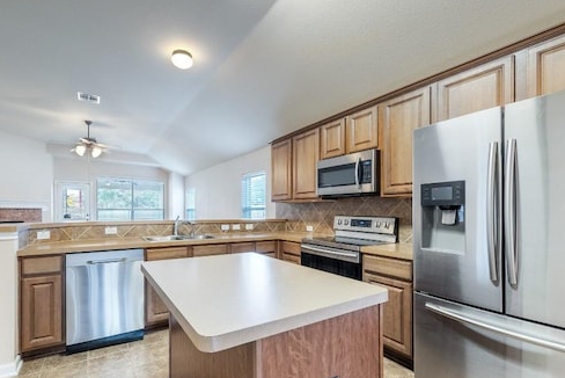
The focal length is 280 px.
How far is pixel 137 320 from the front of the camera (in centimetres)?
248

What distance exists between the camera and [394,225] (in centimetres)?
287

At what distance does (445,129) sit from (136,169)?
837 cm

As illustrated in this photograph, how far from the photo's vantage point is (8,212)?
5.45 m

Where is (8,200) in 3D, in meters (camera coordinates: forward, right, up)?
(5.45, -5.96, -0.24)

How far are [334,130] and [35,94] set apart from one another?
13.6ft

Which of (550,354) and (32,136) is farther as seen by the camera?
(32,136)

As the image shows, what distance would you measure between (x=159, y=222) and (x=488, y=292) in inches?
122

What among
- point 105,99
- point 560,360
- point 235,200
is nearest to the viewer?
point 560,360

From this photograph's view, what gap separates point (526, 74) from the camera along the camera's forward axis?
196 centimetres

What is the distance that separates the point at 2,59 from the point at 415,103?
13.9 ft

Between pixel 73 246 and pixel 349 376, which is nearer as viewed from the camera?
pixel 349 376

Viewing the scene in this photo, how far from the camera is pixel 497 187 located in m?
1.58

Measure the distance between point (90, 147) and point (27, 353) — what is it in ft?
12.7

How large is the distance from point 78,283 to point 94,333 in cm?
48

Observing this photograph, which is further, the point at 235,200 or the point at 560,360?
the point at 235,200

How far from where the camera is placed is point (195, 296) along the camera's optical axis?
1011mm

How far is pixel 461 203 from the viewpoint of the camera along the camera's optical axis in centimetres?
173

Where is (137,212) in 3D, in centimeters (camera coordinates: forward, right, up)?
(827, -462, -77)

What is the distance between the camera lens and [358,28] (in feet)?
7.42

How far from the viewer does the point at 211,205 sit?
694 cm

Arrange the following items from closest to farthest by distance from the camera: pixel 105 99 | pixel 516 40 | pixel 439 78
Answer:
pixel 516 40 < pixel 439 78 < pixel 105 99

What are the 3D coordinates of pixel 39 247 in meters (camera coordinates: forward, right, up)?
(2.21, -2.15, -0.52)
